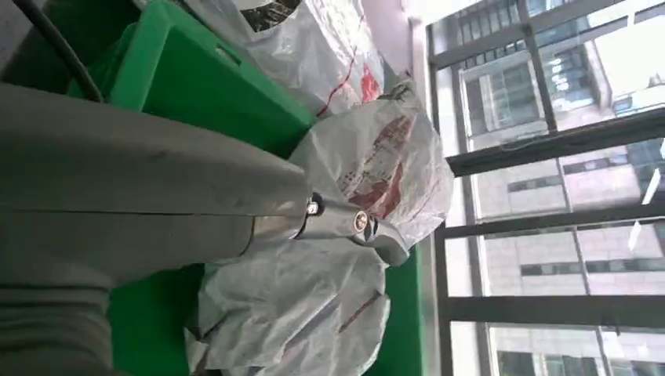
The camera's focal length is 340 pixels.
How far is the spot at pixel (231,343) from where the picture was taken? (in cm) roughly 19 centimeters
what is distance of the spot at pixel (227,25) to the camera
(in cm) roughly 30 centimeters
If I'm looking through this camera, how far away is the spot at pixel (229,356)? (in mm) roughly 183 millimeters
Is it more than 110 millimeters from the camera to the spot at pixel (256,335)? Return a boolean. true
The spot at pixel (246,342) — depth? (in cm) roughly 19 centimeters
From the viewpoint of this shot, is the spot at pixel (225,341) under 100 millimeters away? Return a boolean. false
